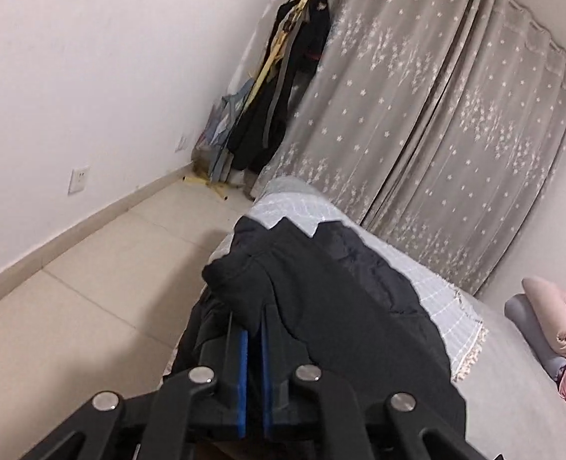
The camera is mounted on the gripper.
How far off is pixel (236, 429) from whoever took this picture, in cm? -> It's about 6.3 cm away.
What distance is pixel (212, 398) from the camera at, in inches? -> It's 2.8 in away.
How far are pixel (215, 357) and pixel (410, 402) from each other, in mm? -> It comes to 58 mm.
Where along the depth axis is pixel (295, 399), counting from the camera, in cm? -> Roughly 7.1 cm from the viewpoint.
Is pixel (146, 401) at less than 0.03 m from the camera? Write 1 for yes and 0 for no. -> 0
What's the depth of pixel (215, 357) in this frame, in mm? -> It's about 86 mm away.
